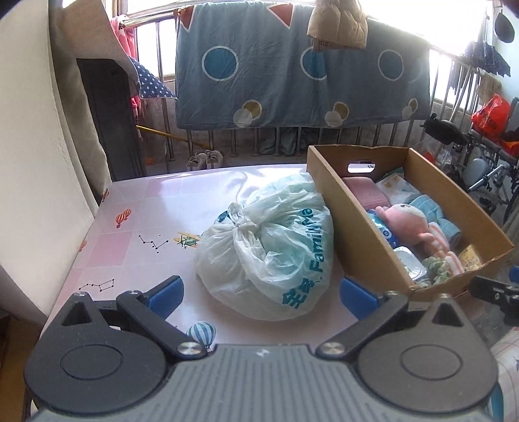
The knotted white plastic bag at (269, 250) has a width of 21.4 cm.
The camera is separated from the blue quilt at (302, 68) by 125.4 cm.
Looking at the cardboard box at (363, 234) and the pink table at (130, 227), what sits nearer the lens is the cardboard box.
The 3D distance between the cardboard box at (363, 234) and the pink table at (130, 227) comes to 47.5 cm.
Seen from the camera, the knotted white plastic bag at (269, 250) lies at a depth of 33.5 cm.
